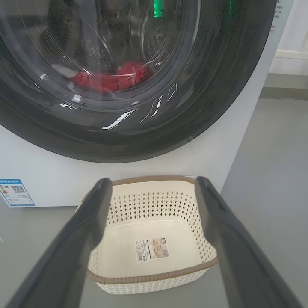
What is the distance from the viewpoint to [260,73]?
1.241ft

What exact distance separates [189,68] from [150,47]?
97mm

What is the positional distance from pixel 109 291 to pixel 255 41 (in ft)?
1.60

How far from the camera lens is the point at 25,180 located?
50.2cm

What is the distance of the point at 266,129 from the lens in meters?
1.02

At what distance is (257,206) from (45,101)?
2.111ft

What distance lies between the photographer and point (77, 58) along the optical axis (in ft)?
1.36

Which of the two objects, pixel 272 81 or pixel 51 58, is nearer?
pixel 51 58

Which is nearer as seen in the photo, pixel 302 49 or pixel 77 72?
pixel 77 72

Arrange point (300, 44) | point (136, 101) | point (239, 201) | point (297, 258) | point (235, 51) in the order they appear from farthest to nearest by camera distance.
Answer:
point (300, 44) → point (239, 201) → point (297, 258) → point (136, 101) → point (235, 51)

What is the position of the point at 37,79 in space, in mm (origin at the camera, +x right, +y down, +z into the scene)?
(-206, -131, 371)

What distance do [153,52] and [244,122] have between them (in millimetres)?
231

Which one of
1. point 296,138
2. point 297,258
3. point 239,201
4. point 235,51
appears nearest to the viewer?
point 235,51

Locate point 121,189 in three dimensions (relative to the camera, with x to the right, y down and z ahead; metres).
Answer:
(-0.080, 0.088, 0.512)

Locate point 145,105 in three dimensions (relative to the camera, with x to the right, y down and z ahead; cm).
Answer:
(-1.5, -8.8, 38.8)

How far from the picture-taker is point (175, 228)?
566 mm

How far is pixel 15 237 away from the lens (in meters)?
0.53

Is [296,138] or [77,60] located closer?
[77,60]

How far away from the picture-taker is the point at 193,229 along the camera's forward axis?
54.4 centimetres

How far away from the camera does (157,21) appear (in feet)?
1.19

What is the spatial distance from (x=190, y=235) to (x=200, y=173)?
0.17m

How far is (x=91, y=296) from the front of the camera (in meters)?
0.43

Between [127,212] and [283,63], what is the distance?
1.54m
